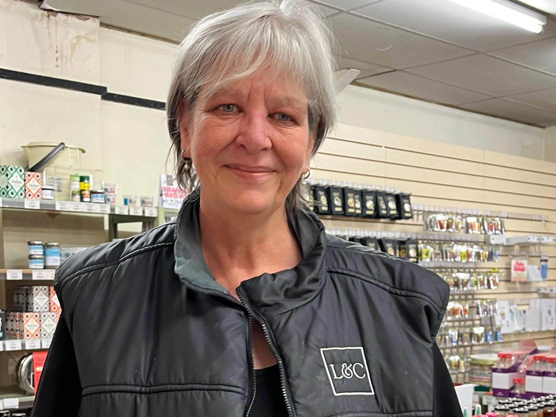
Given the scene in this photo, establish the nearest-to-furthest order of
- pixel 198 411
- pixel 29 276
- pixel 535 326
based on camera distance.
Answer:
pixel 198 411 → pixel 29 276 → pixel 535 326

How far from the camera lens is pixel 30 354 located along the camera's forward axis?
426 cm

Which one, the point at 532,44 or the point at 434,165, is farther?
the point at 434,165

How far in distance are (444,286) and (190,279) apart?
54 cm

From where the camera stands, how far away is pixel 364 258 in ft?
4.83

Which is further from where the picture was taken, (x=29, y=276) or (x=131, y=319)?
(x=29, y=276)

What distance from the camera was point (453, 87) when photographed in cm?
716

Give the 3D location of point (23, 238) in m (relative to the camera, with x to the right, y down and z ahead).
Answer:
(-1.71, 0.20, 4.63)

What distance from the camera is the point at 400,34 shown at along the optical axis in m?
5.53

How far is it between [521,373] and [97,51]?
11.8 ft

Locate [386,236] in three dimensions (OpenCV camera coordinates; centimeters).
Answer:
(95, 24, 616)

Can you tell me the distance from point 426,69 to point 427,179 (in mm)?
1090

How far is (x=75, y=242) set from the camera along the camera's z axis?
4.93m

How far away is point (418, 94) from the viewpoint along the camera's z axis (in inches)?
296

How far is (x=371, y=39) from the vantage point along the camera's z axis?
18.4 ft

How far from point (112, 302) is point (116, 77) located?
4155 mm

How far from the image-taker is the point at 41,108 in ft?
15.4

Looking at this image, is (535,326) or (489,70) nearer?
(489,70)

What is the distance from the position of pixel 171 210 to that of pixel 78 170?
707 mm

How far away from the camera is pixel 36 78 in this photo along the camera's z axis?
4.68 m

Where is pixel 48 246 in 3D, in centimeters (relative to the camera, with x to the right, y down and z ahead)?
(-143, 24, 429)

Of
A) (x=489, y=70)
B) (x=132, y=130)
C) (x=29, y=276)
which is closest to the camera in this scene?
(x=29, y=276)

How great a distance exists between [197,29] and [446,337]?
5589 mm
